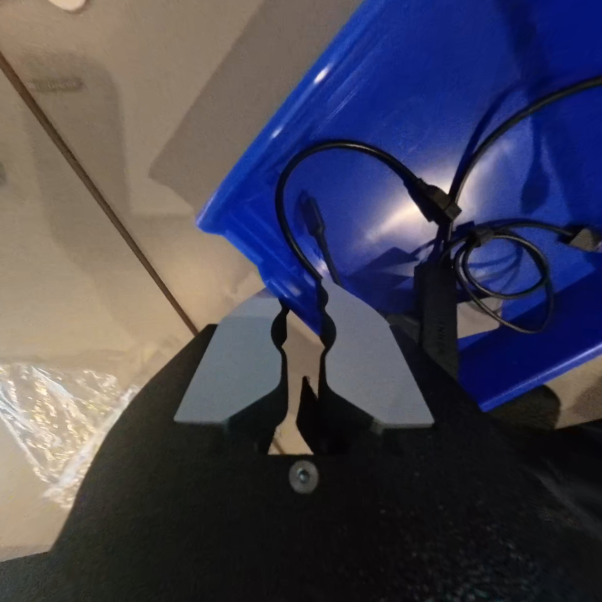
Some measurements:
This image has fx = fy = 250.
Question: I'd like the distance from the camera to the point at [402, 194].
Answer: 185mm

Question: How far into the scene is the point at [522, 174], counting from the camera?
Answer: 181mm

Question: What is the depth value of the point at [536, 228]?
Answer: 199mm

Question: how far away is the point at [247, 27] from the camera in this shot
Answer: 144mm

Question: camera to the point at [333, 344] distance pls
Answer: 88mm

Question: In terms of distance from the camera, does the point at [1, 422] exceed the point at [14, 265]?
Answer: Yep

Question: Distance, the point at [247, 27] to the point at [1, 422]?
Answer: 442mm

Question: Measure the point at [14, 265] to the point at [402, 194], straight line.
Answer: 307mm

